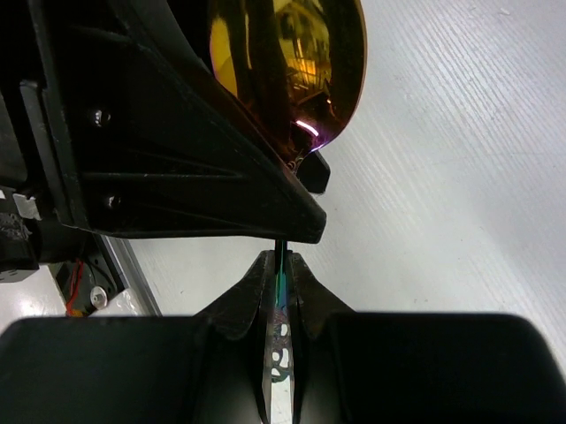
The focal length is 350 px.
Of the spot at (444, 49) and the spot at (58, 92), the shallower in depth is the spot at (58, 92).
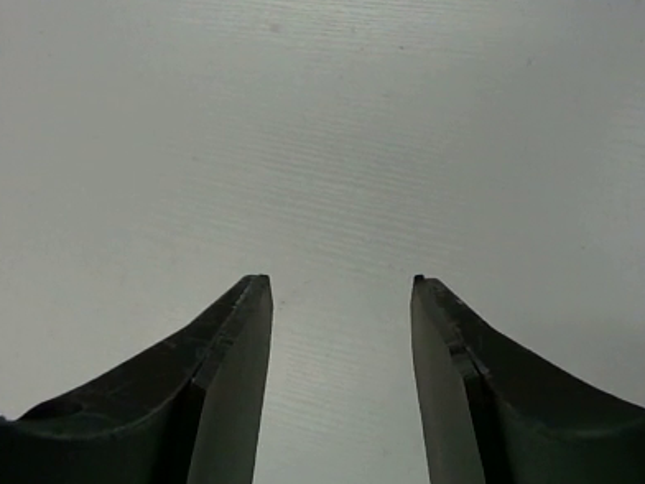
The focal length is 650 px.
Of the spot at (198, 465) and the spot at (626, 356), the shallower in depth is the spot at (198, 465).
